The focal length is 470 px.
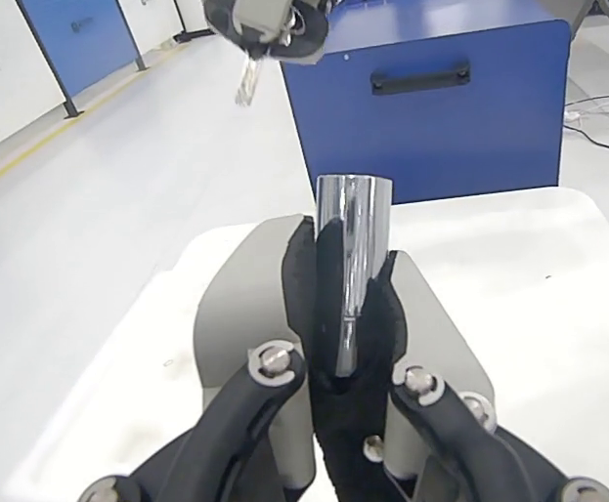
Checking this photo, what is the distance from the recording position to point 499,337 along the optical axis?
44.9 centimetres

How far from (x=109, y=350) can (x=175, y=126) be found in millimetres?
3124

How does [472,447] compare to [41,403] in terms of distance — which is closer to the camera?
[472,447]

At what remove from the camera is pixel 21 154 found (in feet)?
12.275

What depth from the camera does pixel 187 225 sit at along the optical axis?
2.124 m

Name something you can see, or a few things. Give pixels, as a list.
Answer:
- key (245, 81)

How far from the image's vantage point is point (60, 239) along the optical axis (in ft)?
7.605

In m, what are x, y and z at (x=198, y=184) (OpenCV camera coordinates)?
(-0.538, -0.342, 2.480)

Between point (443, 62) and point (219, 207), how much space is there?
1.656 metres

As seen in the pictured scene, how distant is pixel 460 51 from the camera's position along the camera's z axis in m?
0.634

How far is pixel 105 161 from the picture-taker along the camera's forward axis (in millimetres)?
3140

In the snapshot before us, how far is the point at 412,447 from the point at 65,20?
513.2cm

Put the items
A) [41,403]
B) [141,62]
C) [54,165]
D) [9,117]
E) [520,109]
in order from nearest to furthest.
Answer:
[520,109], [41,403], [54,165], [9,117], [141,62]

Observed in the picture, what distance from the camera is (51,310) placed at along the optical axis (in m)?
1.823

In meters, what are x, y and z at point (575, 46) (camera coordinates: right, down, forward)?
(1.895, -1.446, 3.098)

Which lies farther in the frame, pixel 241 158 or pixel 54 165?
pixel 54 165

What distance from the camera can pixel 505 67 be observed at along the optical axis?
63.0cm

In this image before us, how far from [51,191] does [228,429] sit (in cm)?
321.9
